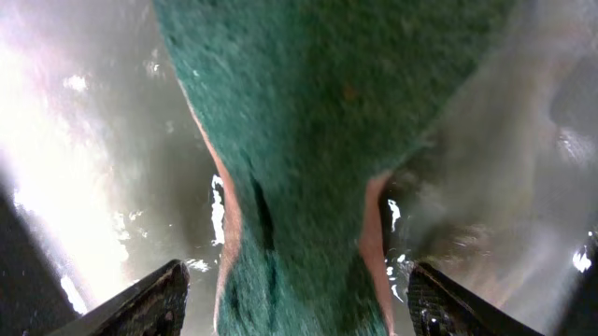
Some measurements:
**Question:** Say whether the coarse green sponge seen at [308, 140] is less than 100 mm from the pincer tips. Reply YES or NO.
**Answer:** YES.

